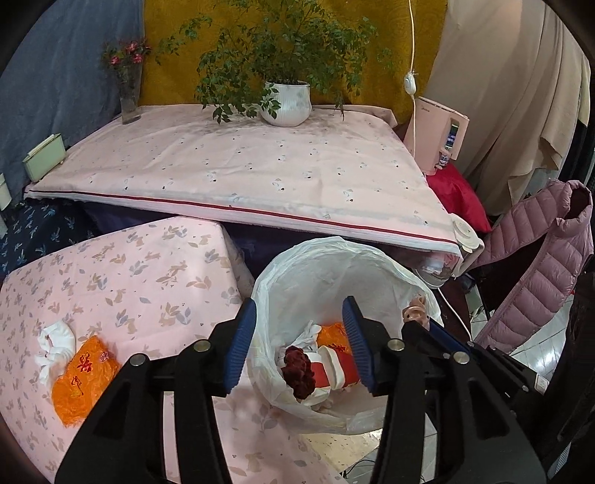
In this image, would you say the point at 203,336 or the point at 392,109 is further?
the point at 392,109

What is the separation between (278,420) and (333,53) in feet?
2.733

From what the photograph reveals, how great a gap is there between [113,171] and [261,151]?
0.363 metres

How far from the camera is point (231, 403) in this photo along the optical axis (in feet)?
0.593

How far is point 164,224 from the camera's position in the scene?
35.2 cm

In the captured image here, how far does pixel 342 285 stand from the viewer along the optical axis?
376mm

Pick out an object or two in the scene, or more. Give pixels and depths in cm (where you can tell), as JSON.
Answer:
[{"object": "red-and-white wrapper", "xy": [334, 366], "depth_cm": 32.1}, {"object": "floral table", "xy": [130, 276], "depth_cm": 27.0}, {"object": "potted plant", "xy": [286, 100], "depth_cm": 55.3}, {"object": "pink jacket", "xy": [539, 261]}, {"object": "dark red scrunchie", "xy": [297, 370]}, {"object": "raised pink-covered platform", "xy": [242, 175], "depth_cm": 40.5}]

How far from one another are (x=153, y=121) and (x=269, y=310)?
2.888 feet

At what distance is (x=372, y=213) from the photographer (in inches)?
14.10

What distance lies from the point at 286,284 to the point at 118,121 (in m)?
1.139

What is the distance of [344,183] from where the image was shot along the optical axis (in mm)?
421

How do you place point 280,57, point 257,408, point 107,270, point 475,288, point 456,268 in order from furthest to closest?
point 475,288, point 280,57, point 456,268, point 107,270, point 257,408

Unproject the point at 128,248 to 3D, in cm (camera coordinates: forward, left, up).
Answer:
(30.3, 28.0, -1.2)

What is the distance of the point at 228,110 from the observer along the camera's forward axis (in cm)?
54.0

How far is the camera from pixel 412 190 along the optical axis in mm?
447

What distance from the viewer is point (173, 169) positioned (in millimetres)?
403

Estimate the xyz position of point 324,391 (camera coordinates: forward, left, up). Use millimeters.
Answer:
(298, -40, -231)

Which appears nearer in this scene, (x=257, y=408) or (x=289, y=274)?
(x=257, y=408)
